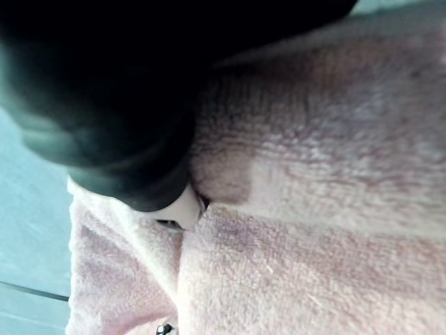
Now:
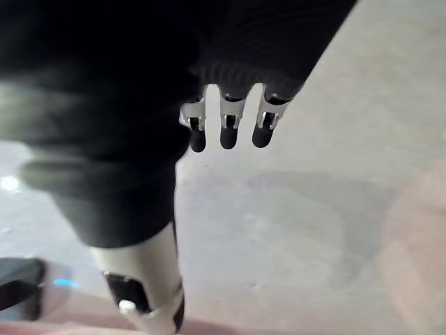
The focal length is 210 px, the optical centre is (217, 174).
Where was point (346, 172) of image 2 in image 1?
out of view
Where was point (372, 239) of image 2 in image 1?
out of view
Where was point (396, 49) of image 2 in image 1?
out of view
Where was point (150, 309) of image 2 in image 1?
on the gripper
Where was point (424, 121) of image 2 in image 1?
out of view
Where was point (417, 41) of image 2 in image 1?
out of view
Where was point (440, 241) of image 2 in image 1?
out of view
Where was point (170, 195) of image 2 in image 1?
on the gripper
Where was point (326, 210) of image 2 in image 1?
out of view
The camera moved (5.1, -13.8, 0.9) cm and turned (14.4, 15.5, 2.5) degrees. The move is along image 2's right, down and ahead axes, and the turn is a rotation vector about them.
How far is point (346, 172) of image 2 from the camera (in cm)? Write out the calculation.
Match in image 1: out of view, so can't triangulate
Estimated depth ≈ 28.2 cm
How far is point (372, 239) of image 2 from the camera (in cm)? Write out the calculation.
Match in image 1: out of view, so can't triangulate
Estimated depth ≈ 26.7 cm
